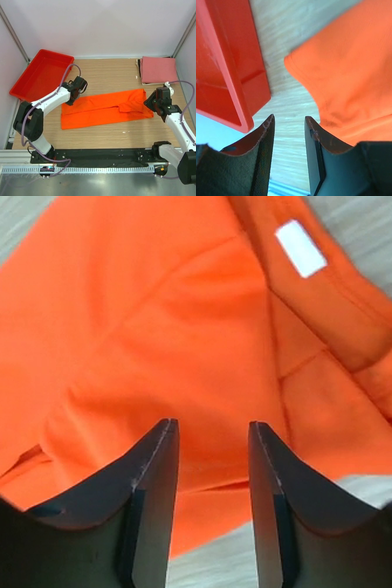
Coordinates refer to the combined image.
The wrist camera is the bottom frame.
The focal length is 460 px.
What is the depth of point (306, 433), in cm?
22.2
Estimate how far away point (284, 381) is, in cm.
22.8
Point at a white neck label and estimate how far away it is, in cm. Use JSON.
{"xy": [299, 247], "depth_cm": 21.6}
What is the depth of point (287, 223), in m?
0.220
